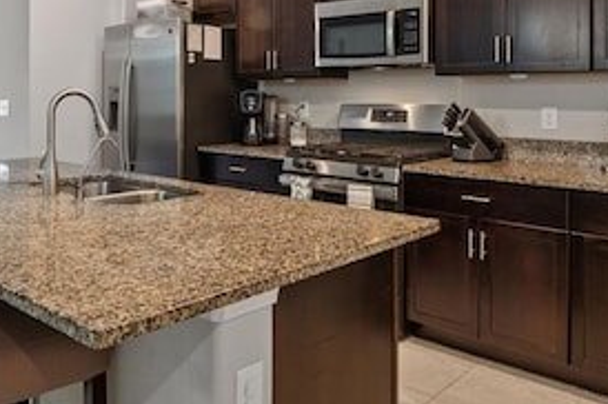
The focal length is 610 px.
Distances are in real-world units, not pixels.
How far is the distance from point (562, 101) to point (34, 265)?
9.39 ft

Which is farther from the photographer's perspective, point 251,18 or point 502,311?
point 251,18

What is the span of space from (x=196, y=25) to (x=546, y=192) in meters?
2.42

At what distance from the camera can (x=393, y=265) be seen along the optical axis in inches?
71.3

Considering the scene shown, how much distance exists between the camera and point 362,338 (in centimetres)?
176

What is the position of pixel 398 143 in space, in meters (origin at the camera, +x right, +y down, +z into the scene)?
(0.57, -0.39, 3.93)

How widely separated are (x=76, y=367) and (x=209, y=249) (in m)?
0.39

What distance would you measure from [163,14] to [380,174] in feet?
6.81

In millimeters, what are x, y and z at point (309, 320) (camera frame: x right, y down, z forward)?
(1, 270, 1550)

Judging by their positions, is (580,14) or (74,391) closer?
(74,391)

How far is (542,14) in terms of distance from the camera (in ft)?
9.88

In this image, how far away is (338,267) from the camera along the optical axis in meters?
1.49

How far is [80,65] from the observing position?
4333 mm

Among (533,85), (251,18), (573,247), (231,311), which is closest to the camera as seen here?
(231,311)

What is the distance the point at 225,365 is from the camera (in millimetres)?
1289

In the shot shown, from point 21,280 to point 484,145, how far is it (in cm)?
273

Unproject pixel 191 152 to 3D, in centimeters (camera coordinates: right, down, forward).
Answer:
(-78, -35, 413)

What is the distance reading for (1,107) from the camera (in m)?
4.33

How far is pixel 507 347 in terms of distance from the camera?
310cm

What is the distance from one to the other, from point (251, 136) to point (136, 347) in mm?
3064

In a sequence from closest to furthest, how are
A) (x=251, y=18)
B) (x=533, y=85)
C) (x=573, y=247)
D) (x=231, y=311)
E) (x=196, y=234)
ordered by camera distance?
(x=231, y=311), (x=196, y=234), (x=573, y=247), (x=533, y=85), (x=251, y=18)

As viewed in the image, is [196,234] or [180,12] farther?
[180,12]

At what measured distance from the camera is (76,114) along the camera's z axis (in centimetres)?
433
